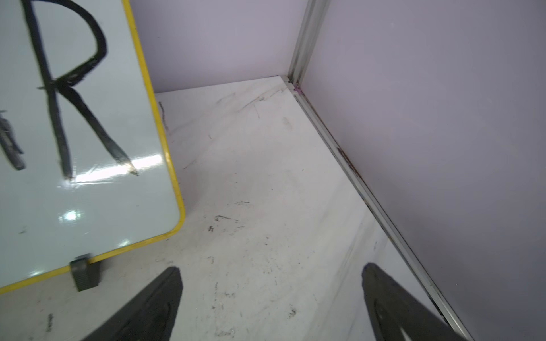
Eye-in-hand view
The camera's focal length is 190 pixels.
Q1. How far laterally do the gripper fingers have to travel to be aligned with the yellow-rimmed whiteboard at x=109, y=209?
Options: 6.8 inches right | 6.8 inches left
A1. 6.8 inches left

Q2. would 7 inches of forward travel leave the gripper short of the yellow-rimmed whiteboard
Options: Yes | No
A2. No

